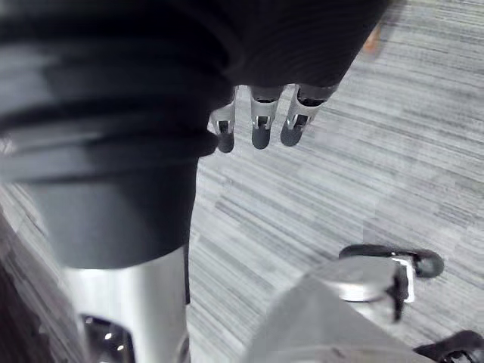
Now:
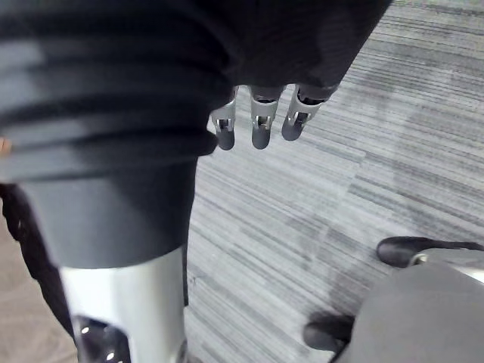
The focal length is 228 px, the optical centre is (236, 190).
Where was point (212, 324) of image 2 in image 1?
hidden
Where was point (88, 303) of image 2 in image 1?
on the gripper
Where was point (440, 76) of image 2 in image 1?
hidden
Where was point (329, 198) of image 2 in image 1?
[218, 204]
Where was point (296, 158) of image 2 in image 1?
[202, 171]
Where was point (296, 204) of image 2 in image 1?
[197, 207]
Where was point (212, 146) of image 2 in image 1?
on the gripper
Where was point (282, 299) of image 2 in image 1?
hidden
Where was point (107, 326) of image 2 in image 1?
on the gripper
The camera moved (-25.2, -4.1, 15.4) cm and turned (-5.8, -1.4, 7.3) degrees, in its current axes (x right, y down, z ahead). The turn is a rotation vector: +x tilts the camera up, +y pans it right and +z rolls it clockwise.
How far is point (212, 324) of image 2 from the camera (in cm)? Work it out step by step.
Match in image 1: hidden, so can't triangulate
Depth: about 71.8 cm
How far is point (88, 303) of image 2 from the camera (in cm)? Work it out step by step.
Match in image 1: it moves with the camera, so can't triangulate
Depth: about 5.7 cm
